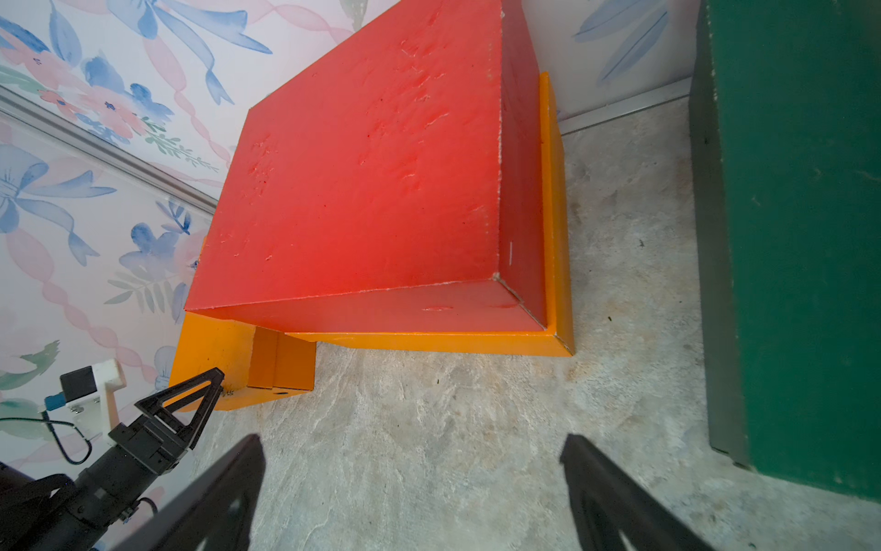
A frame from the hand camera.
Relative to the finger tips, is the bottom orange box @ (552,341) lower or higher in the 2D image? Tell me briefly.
In the 2D image, the bottom orange box @ (552,341) appears higher than the finger tips.

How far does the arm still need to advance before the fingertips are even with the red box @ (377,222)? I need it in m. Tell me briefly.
Around 0.129 meters to go.

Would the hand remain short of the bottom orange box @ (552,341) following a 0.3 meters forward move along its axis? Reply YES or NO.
NO

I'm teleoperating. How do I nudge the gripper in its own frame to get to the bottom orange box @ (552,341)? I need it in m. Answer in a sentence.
It's 0.105 meters to the right, 0.069 meters down and 0.141 meters forward.

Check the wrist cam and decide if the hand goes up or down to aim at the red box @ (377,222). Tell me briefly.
Up, toward the red box @ (377,222).

